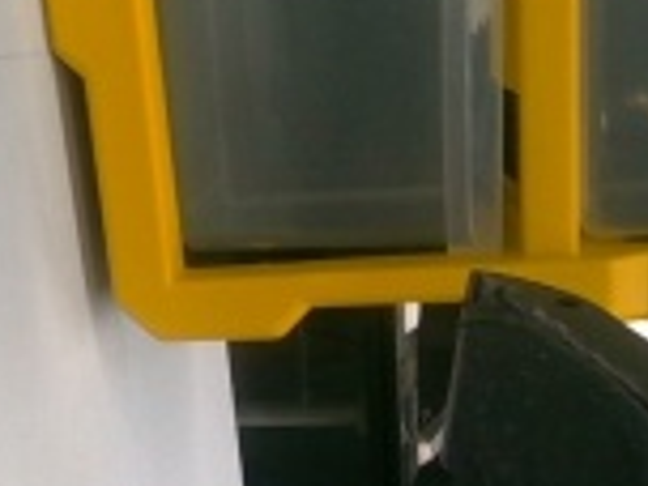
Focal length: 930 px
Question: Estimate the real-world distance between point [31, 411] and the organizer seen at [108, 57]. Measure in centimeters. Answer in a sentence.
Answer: My estimate is 8.7 centimeters.

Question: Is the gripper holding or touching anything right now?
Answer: Not clear; possibly touching the yellow frame

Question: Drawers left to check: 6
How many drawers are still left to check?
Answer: 6 drawers

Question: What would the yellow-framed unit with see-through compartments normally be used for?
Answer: Storing small items

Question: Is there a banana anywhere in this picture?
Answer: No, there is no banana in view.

